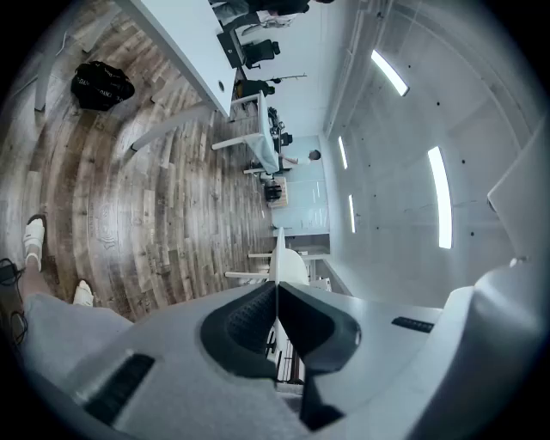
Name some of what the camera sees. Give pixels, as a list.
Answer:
- plate [286,266]

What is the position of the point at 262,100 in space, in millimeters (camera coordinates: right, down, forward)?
(-164, -1580, 1363)

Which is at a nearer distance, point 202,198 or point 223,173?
point 202,198

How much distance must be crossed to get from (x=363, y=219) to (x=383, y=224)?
1.051 meters

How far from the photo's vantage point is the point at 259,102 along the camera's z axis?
4.407 ft

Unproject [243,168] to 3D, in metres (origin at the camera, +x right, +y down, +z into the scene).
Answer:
(-0.662, -1.106, 2.607)

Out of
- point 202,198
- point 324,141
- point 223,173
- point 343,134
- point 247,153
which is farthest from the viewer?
point 324,141

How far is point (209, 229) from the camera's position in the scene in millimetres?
1456

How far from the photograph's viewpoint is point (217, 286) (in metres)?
1.455

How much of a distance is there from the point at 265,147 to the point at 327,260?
4.265m

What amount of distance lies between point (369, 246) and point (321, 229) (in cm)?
186.6

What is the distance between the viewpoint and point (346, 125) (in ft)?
10.856

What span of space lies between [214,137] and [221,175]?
0.551 metres

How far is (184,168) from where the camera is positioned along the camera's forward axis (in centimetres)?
107.8

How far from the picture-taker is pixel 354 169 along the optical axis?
436.5cm

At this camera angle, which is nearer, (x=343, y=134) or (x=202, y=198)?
(x=202, y=198)

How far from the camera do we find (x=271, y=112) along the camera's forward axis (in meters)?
1.667

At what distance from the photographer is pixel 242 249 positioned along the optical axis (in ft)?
7.676
